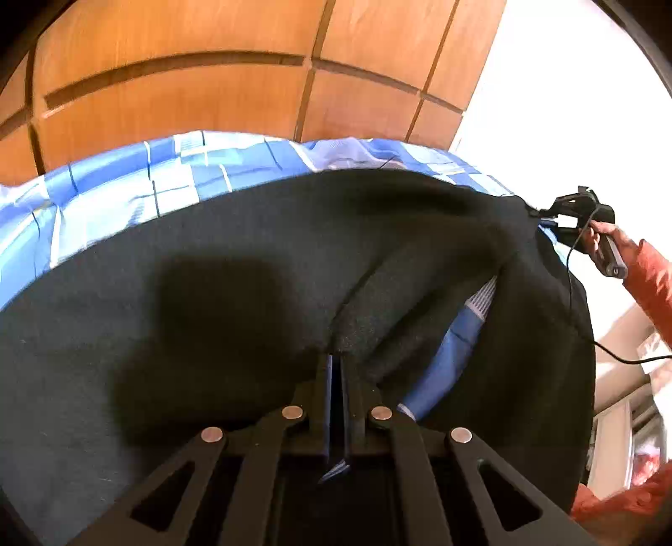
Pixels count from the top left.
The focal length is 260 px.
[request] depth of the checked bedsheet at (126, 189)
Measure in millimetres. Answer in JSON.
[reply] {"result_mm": 203}
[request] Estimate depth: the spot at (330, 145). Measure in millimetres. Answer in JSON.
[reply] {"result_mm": 387}
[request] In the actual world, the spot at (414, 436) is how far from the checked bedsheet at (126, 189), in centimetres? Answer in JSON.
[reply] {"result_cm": 32.8}
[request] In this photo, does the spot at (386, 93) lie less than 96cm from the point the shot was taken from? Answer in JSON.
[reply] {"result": true}
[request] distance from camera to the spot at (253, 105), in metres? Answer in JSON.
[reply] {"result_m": 0.280}
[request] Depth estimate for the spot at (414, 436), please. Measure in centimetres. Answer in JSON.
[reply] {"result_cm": 6.1}
